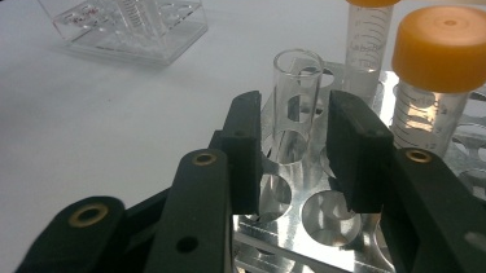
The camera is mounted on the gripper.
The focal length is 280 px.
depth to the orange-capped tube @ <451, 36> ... 0.056 m
